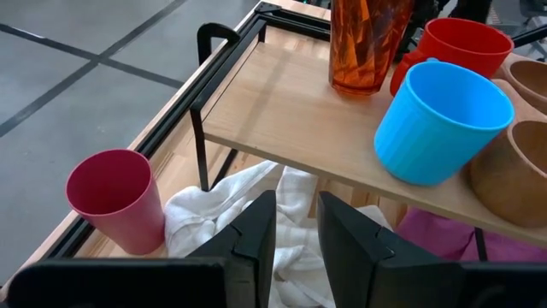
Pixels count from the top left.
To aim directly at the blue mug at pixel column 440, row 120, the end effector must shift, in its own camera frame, up.
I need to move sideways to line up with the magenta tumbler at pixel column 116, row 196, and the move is 194 millimeters left.
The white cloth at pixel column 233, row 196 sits 283 millimeters from the gripper's fingertips.
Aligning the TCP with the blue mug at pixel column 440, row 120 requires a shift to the right.
